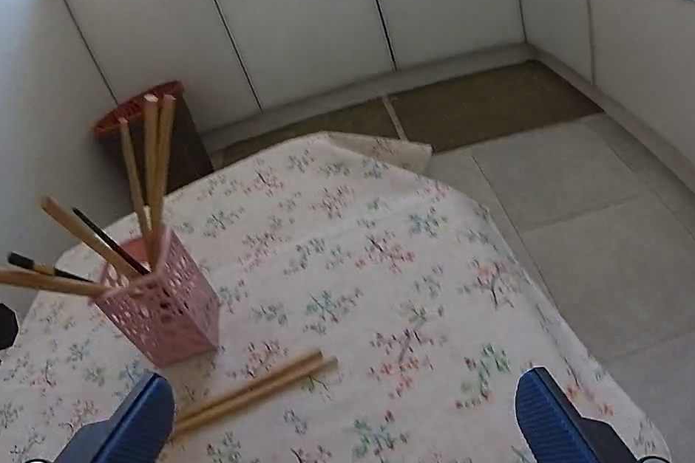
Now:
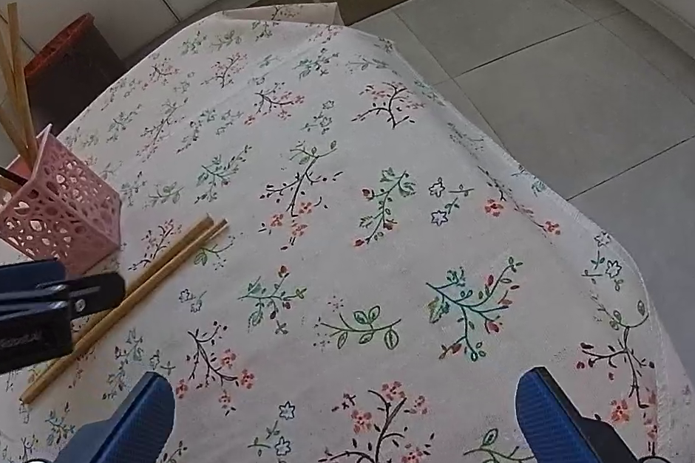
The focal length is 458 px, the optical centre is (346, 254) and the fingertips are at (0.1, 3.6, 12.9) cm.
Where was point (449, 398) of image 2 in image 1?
out of view
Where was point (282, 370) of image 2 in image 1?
out of view
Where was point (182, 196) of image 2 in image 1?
[289, 320]
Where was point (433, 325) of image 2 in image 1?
out of view
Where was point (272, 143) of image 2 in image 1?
[382, 294]
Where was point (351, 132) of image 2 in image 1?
[457, 302]
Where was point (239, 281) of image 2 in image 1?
[345, 415]
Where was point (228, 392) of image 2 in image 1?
out of view
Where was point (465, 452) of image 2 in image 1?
out of view
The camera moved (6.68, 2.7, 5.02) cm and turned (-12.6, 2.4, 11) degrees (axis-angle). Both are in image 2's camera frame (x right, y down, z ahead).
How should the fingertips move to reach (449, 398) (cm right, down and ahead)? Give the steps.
Match in image 1: out of view, so can't triangulate
Depth ≈ 18.9 cm
Right of the camera ≈ 4.5 cm
Down from the camera ≈ 6.3 cm
From the fingertips = (right, down, depth) - fingertips = (4.5, 6.3, 18.9) - (0.1, 3.6, 12.9) = (4.4, 2.7, 6.0) cm
Would closing now pinch that exact spot? no
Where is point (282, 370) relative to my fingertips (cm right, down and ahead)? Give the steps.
Match in image 1: out of view, so can't triangulate
Depth ≈ 22.9 cm
Right of the camera ≈ -3.3 cm
Down from the camera ≈ 6.0 cm
From the fingertips = (right, down, depth) - fingertips = (-3.3, 6.0, 22.9) - (0.1, 3.6, 12.9) = (-3.4, 2.4, 10.0) cm
Would closing now pinch that exact spot? no
